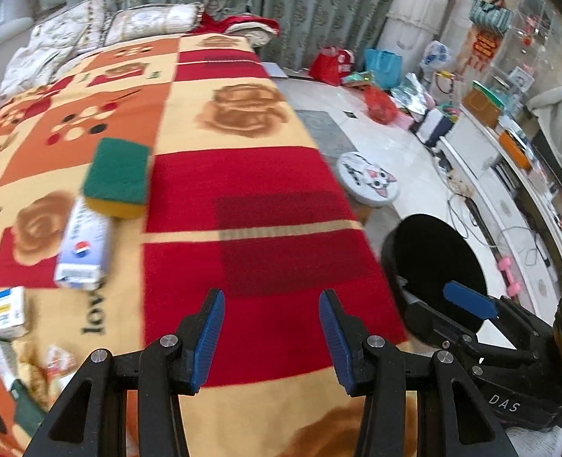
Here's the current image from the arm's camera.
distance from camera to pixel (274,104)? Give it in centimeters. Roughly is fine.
Roughly 40cm.

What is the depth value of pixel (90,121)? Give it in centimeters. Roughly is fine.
Looks like 30cm.

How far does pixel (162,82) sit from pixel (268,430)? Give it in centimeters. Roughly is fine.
It's about 58cm.

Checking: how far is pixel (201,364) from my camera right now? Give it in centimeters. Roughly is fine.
Roughly 7cm.

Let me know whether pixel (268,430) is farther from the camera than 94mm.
Yep.

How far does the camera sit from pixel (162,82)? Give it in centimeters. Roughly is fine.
I'd say 40cm.

